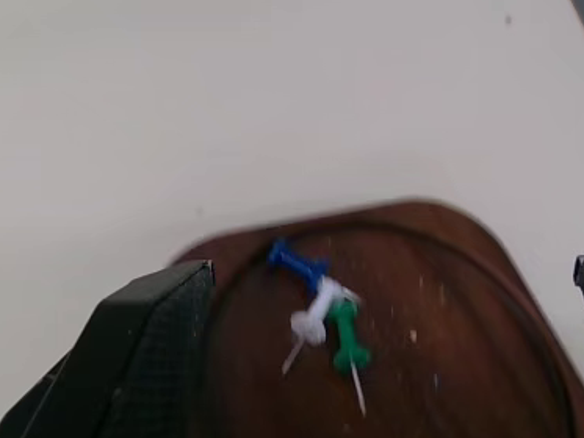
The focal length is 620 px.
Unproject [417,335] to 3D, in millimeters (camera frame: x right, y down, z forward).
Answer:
(31, 29, 151)

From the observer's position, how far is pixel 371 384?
0.14 metres

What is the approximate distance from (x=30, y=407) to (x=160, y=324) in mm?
18

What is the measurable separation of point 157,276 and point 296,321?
0.06 m

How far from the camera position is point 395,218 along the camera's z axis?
167 millimetres

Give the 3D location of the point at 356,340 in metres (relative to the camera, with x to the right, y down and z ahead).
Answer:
(0.015, 0.029, 0.146)

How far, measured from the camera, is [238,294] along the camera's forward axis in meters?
0.14

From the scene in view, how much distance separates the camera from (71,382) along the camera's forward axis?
0.07 m

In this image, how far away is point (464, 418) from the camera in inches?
5.59

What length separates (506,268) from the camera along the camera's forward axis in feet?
0.55

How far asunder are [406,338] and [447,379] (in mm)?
14

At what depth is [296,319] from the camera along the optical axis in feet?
0.48

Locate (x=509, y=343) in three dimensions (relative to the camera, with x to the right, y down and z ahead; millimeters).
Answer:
(57, 32, 156)

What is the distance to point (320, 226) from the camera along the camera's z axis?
16.1 cm

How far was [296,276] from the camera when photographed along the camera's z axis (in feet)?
0.50

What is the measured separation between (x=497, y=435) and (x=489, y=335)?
0.084 feet
